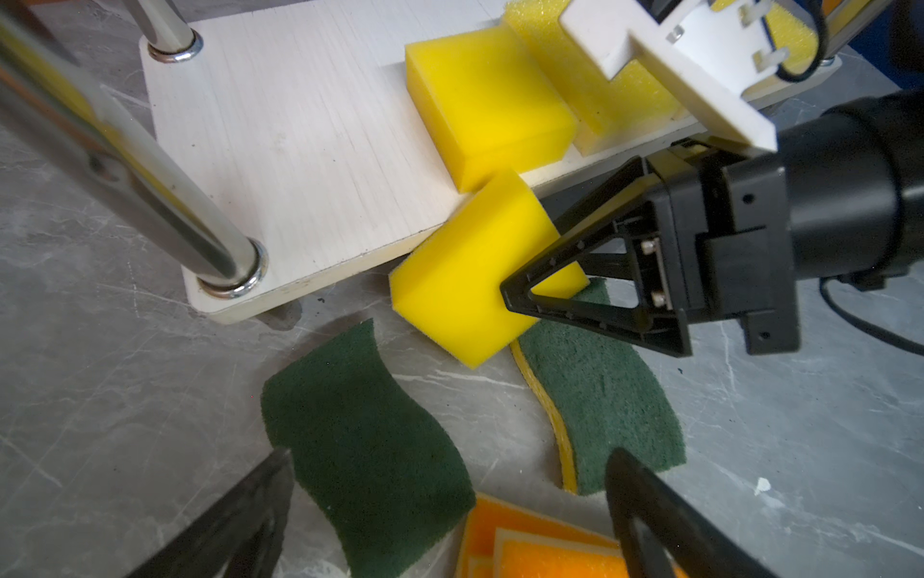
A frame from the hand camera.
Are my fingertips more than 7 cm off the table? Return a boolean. true
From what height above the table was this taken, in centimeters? approximately 21.4 cm
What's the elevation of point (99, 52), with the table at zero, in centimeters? approximately 0.0 cm
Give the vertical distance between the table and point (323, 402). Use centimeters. approximately 2.5 cm
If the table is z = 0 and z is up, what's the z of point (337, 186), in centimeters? approximately 6.5 cm
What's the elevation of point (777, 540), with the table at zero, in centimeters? approximately 0.0 cm
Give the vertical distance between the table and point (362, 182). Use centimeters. approximately 6.5 cm
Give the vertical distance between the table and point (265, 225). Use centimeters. approximately 6.5 cm
